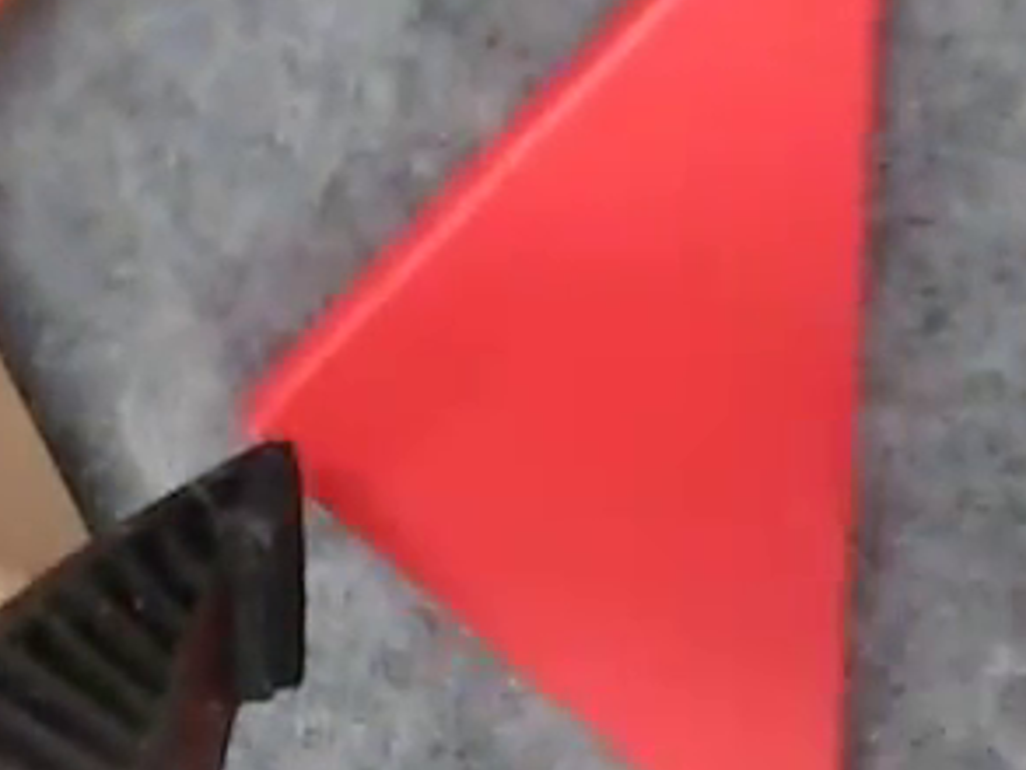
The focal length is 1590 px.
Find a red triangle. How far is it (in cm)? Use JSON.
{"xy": [642, 316], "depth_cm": 12.4}
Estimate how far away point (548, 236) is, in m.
0.12
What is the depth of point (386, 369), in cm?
12.6
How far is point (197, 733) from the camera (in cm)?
10.3
